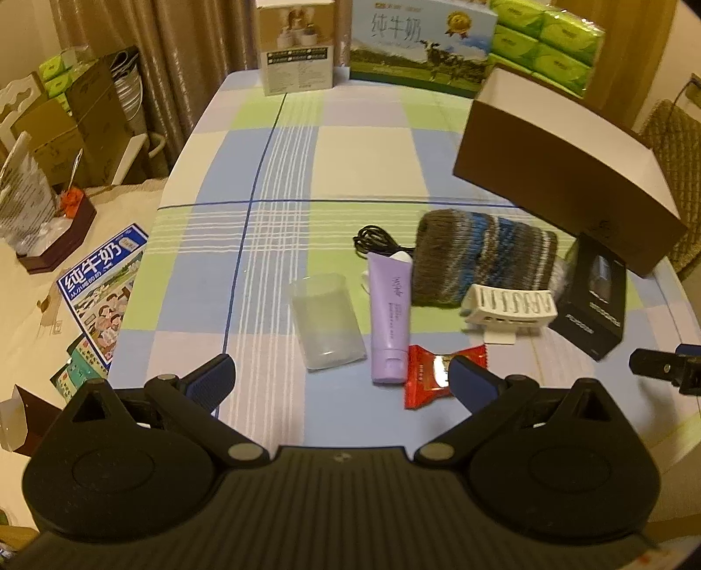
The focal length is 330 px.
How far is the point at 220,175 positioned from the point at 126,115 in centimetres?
110.7

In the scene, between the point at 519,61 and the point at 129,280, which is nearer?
the point at 129,280

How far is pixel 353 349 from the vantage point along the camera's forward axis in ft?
0.886

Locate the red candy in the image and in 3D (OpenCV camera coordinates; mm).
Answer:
(432, 377), at (69, 75, 238)

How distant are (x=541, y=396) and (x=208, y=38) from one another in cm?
166.5

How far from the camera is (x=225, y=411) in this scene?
240 mm

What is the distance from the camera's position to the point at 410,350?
10.13 inches

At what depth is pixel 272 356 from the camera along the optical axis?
10.67 inches

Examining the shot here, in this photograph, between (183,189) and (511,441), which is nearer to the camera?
(511,441)

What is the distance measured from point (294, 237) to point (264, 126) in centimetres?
24.8

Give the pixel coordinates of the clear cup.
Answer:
(327, 326)

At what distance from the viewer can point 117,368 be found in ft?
0.821

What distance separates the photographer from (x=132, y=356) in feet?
0.852

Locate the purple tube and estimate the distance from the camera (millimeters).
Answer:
[389,322], 257 millimeters

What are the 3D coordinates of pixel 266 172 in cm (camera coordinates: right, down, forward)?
(-10.0, -14.1, 40.7)

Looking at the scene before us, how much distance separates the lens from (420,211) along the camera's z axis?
0.375 meters

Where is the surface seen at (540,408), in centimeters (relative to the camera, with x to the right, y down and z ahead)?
(5.8, 3.7, 7.7)

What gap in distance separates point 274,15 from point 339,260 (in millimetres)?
438

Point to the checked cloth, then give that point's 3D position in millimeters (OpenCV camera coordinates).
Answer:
(307, 153), at (-49, -176, 431)

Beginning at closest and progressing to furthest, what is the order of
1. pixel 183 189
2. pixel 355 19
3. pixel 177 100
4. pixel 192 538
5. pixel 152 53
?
1. pixel 192 538
2. pixel 183 189
3. pixel 355 19
4. pixel 152 53
5. pixel 177 100

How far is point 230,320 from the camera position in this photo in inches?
11.38
